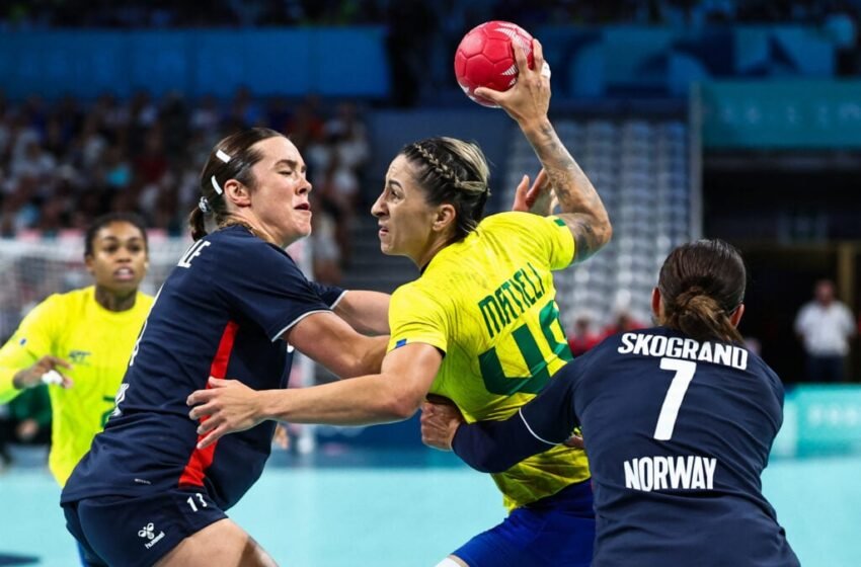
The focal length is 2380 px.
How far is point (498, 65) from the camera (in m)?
7.824
